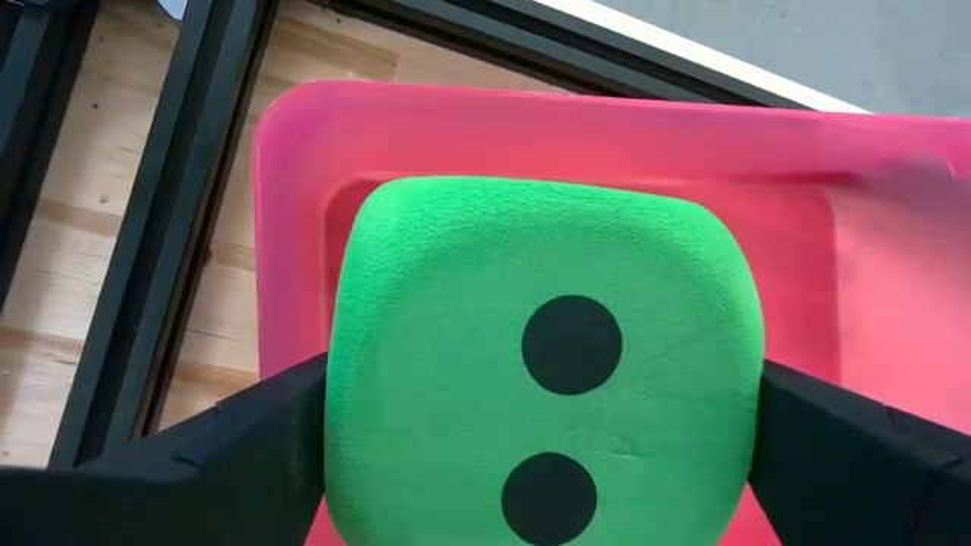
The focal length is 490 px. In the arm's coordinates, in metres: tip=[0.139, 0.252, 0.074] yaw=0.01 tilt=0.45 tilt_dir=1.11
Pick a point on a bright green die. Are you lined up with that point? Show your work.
Bright green die: pixel (546, 349)
Where the gripper would land: (534, 363)
Gap right in the picture ≈ -0.006 m, ignoring height (the point only appears right of the landing spot because of the viewpoint)
Gap up in the picture ≈ 0.006 m
Picture right, in the arm's axes = (cos(yaw), sin(yaw)) = (cos(0.01), sin(0.01)) = (1.000, 0.010)
Picture up, in the arm's axes = (-sin(yaw), cos(yaw)) = (-0.010, 1.000)
Move = gap right × picture right + gap up × picture up = -0.006 × (1.000, 0.010) + 0.006 × (-0.010, 1.000) = (-0.006, 0.006) m
Goal = tip + move = (0.139, 0.252) + (-0.006, 0.006) = (0.133, 0.258) m
Length of the move = √((-0.006)² + 0.006²) = 0.008 m
Lined up (within 0.02 m)? 0.008 < 0.02, so yes
